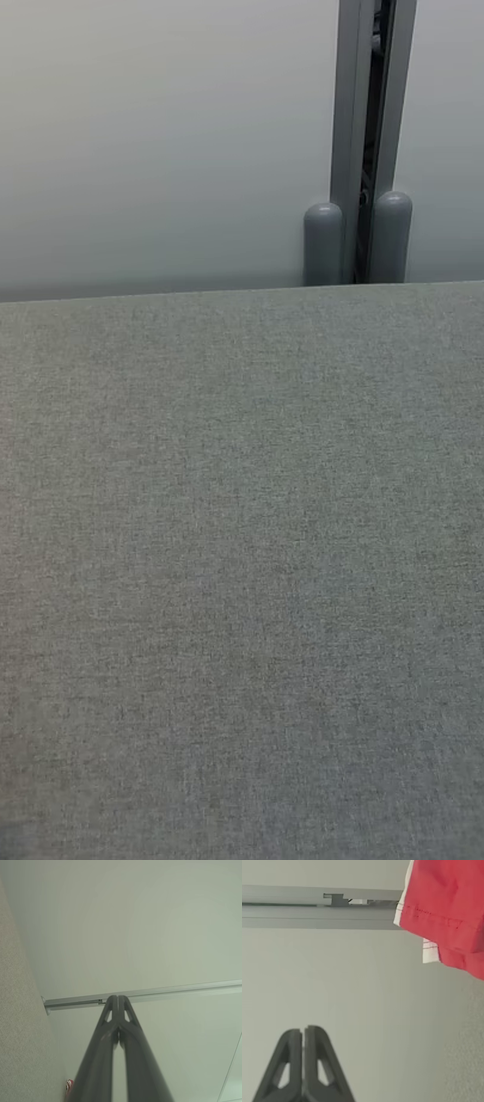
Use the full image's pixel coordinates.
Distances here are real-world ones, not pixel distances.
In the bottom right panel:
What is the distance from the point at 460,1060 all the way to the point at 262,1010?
0.469m

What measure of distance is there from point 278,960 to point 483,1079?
0.471 meters

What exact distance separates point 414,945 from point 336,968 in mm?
151

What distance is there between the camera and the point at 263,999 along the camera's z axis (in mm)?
740

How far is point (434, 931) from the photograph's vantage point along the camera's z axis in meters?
0.282

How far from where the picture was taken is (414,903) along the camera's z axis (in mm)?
301

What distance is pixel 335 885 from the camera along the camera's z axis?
2.160 feet

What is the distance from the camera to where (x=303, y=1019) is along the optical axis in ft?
2.503

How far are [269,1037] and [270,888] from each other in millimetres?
318

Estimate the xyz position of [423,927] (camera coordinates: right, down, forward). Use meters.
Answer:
(0.044, -0.040, 0.292)

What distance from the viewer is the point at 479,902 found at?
0.674ft

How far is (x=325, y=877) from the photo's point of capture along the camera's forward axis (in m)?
0.651

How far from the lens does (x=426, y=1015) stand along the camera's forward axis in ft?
2.535

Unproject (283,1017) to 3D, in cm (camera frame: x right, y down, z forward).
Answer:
(-17.1, 7.7, 76.2)

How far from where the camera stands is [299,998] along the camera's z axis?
2.440 feet

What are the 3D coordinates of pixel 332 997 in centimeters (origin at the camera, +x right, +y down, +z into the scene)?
(-6.5, 3.3, 74.8)

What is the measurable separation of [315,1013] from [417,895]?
19.72 inches
